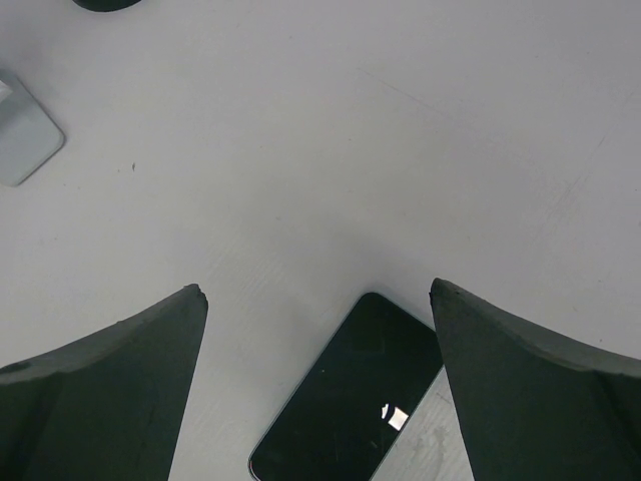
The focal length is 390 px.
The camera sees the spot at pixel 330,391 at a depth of 26.0 centimeters.
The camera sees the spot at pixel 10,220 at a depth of 32.8 centimeters.
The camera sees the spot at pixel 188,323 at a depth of 13.0 centimeters.
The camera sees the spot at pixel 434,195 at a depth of 28.9 centimeters.
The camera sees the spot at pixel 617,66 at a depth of 29.5 centimeters.
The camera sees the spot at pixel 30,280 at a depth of 31.3 centimeters.
